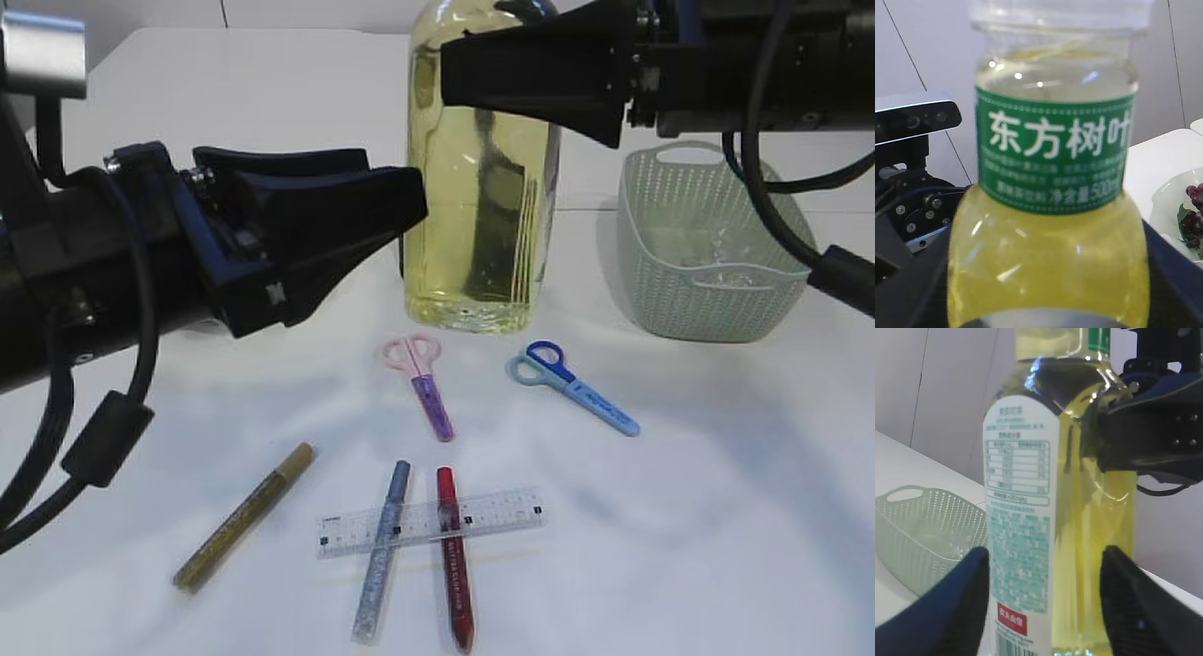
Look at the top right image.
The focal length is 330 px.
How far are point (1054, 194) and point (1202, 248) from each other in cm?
47.6

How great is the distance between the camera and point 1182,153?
0.738 m

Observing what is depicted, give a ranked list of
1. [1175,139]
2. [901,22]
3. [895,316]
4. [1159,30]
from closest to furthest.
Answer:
[895,316] → [1175,139] → [901,22] → [1159,30]

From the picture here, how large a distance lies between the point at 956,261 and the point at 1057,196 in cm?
3.1

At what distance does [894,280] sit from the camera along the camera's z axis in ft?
0.259

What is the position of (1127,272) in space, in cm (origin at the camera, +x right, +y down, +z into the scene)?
(2.2, 2.7, 8.4)

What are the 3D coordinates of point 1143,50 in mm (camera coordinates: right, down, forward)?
(369, -401, 1160)

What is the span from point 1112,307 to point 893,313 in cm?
4.6

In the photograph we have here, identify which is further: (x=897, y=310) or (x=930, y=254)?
(x=930, y=254)

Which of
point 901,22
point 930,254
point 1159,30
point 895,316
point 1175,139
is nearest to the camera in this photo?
point 895,316

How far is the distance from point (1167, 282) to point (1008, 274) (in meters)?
0.035

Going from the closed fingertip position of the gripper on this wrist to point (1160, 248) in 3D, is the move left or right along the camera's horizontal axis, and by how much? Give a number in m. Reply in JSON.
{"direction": "right", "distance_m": 0.030}

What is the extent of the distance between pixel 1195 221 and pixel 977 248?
482mm

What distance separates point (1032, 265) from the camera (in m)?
0.075

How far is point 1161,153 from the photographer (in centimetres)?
76.2

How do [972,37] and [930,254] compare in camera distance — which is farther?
[972,37]

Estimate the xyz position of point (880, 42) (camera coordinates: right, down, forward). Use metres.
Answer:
(-0.479, -0.369, 1.022)

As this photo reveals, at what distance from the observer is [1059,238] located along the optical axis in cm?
7.7

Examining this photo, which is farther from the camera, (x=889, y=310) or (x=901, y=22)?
(x=901, y=22)

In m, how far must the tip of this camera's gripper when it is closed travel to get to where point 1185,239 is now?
0.440

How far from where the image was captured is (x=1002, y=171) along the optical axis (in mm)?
78

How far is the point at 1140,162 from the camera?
30.03 inches

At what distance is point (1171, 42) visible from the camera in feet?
3.843

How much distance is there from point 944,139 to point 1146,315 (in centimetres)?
117.4

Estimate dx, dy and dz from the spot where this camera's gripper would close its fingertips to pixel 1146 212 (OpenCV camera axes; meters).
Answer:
(0.193, 0.067, 0.491)

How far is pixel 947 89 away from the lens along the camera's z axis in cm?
111.6

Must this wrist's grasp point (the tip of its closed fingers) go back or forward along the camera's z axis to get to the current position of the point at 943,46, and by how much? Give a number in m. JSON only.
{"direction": "forward", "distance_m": 0.936}
